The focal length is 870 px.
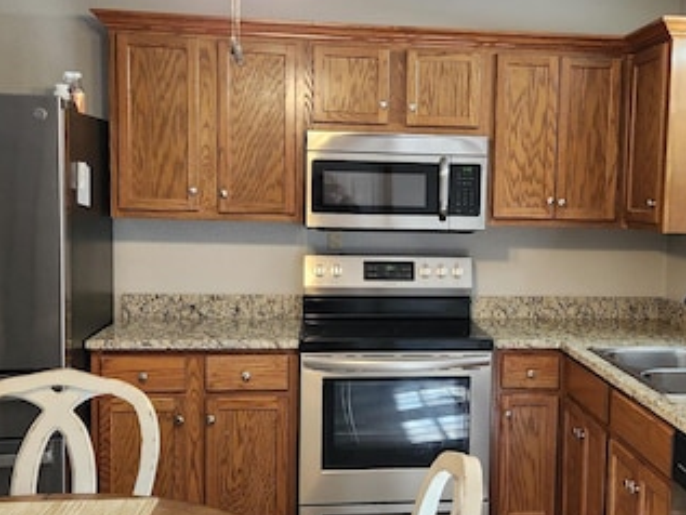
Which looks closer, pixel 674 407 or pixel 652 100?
pixel 674 407

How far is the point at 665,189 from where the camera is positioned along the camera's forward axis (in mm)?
3158

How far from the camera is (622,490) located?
2.71 m

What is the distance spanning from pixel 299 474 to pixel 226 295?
0.93 m

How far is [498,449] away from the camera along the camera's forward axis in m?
3.37

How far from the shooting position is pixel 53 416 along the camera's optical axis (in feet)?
7.24

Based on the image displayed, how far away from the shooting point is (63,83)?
3753mm

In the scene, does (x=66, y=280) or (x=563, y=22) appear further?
(x=563, y=22)

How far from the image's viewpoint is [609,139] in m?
3.58

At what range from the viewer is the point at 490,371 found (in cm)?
333

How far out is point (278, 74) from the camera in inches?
139

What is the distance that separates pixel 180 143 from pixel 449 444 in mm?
1580

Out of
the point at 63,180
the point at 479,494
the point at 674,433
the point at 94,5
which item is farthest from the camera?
the point at 94,5

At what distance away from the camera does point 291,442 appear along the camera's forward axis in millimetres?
3367

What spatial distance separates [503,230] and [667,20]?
1205mm

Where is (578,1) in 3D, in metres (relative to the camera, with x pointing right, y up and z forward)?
(1.05, 1.15, 3.83)

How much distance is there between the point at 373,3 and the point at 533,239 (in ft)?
4.13

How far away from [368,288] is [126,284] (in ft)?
3.43

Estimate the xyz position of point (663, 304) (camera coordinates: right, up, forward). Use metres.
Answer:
(1.47, -0.21, 3.88)

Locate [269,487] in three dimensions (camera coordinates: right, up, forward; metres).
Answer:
(-0.28, -0.88, 3.38)

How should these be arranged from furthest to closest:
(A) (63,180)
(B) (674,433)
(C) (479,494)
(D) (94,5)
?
(D) (94,5) → (A) (63,180) → (B) (674,433) → (C) (479,494)

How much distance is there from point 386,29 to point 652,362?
166cm

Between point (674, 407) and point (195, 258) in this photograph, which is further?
point (195, 258)
